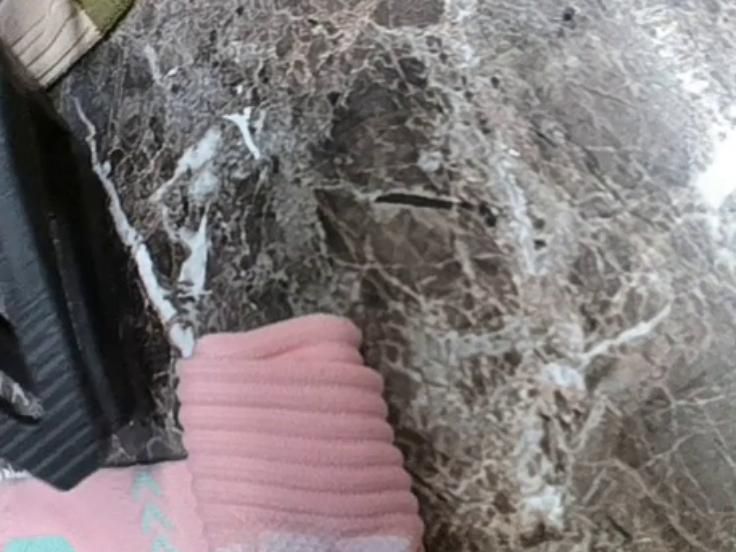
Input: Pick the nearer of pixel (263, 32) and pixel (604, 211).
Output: pixel (604, 211)
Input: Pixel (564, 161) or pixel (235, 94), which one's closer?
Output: pixel (564, 161)
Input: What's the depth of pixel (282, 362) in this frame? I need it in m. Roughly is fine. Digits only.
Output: 0.10
